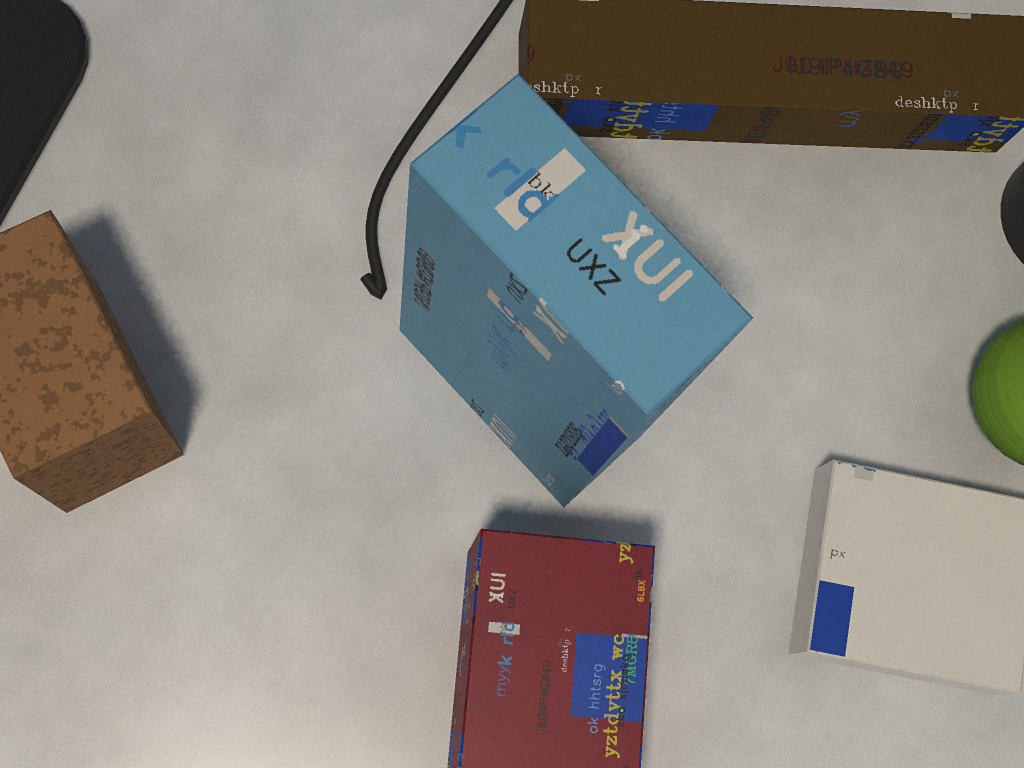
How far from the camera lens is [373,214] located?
57.6 centimetres

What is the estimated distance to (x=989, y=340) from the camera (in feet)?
1.94

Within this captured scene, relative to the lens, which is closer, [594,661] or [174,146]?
[594,661]

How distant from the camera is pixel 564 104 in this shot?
0.56 m

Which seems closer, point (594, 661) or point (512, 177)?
point (512, 177)

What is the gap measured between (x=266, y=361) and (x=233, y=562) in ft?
0.25

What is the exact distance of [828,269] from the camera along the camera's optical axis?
0.59 m

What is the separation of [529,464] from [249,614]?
0.12 m

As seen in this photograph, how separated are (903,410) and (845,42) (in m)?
0.15

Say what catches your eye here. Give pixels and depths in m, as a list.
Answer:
- box (69,376): 0.472 m

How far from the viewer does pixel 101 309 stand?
48.3 cm

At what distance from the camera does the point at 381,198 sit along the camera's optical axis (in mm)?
578

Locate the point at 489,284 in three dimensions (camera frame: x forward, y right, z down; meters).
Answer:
(0.421, -0.006, -0.028)

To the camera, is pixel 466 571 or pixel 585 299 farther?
pixel 466 571

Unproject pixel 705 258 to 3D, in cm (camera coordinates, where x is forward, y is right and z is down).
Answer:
(58.9, 7.7, -5.0)

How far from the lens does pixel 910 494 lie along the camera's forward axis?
0.55m

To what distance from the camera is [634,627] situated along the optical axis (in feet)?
1.58

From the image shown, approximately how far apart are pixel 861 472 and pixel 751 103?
0.15 meters
